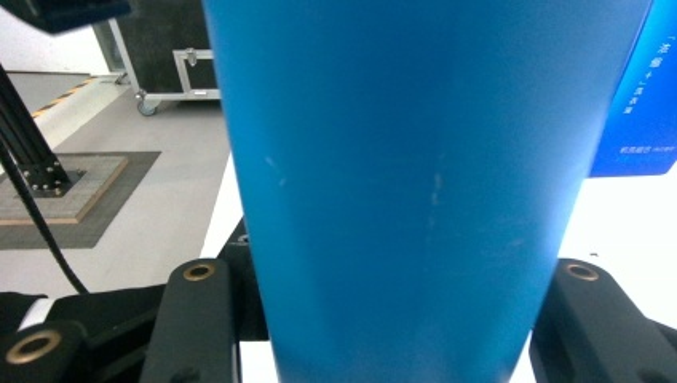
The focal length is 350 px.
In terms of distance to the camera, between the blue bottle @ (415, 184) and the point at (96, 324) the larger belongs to the point at (96, 324).
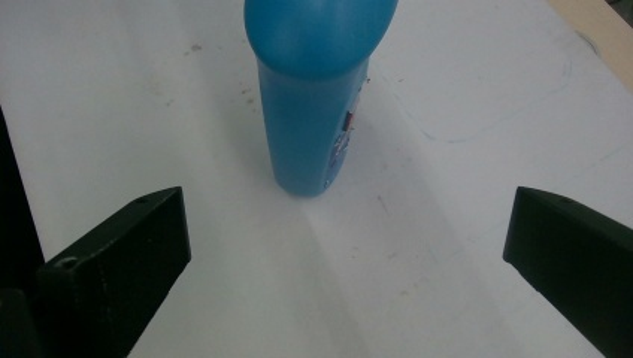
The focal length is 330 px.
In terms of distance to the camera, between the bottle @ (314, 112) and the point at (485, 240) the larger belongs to the point at (485, 240).
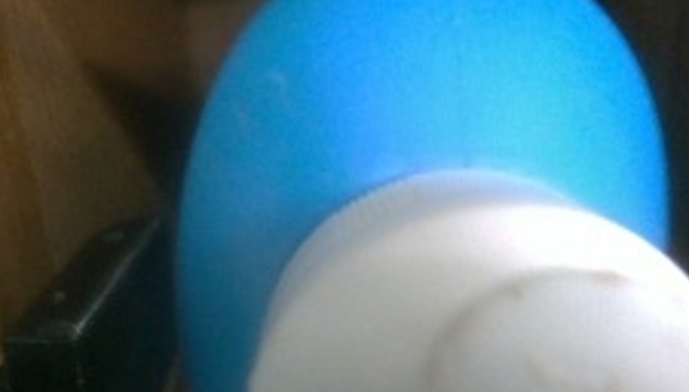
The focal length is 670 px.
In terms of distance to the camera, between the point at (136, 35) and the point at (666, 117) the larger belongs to the point at (136, 35).
